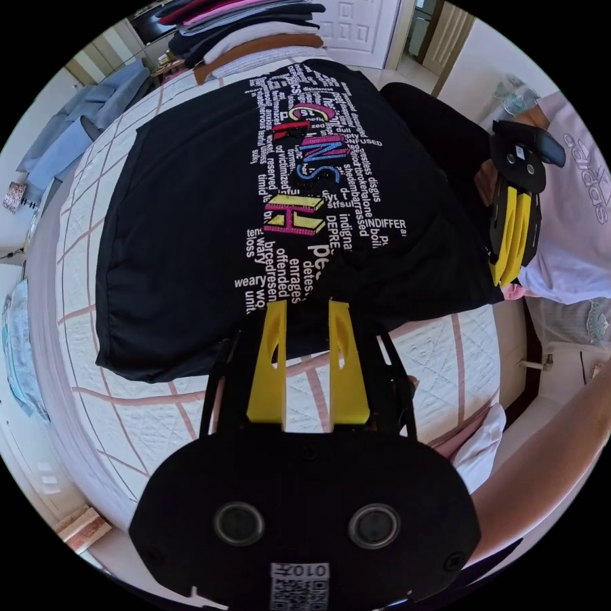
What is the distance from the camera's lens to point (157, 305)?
0.223 metres

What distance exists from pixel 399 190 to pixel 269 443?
0.307 metres

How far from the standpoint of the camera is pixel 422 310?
0.213m

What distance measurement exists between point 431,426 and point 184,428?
1.207ft

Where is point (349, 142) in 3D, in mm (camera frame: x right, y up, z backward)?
(70, 254, -228)

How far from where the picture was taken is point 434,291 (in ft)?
0.700

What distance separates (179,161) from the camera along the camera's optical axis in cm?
23.0

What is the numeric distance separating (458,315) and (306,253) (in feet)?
0.737

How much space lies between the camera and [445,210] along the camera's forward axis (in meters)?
0.223

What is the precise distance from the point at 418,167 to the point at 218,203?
0.315 metres

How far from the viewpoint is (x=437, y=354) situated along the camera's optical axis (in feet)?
0.696

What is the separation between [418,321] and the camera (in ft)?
0.708

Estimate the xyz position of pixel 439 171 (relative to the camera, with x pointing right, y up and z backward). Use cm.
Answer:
(22.6, 22.5, -22.6)

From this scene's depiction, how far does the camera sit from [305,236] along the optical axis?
0.222 meters

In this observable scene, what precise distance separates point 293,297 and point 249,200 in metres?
0.144

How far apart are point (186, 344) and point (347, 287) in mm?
220

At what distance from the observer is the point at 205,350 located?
22.0cm

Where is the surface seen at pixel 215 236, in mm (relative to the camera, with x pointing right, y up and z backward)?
(-117, 91, -224)
